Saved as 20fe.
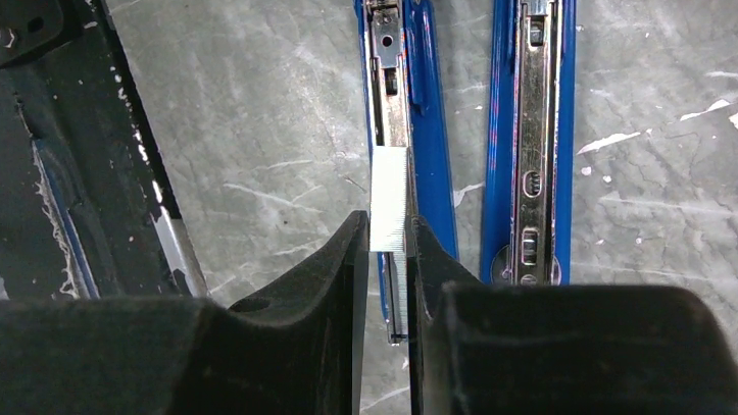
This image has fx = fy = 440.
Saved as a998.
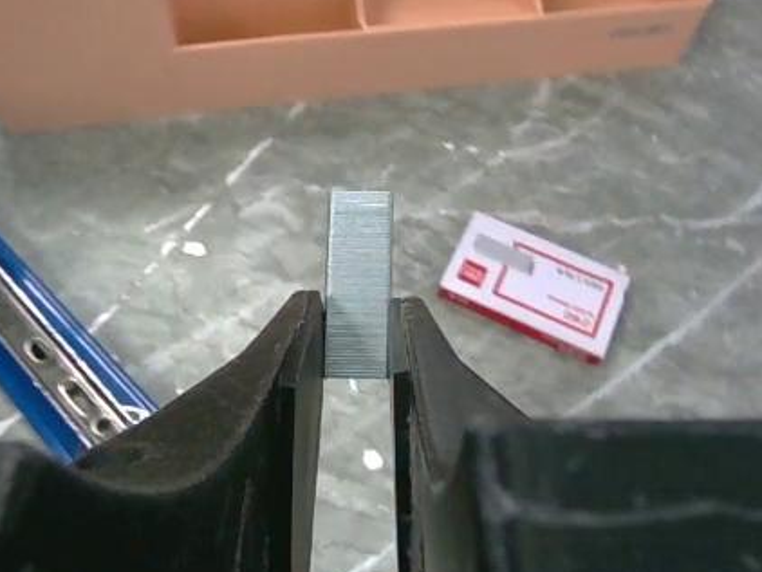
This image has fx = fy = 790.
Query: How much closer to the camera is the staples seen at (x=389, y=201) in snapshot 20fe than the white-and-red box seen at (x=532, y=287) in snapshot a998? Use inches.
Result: 6.6 inches
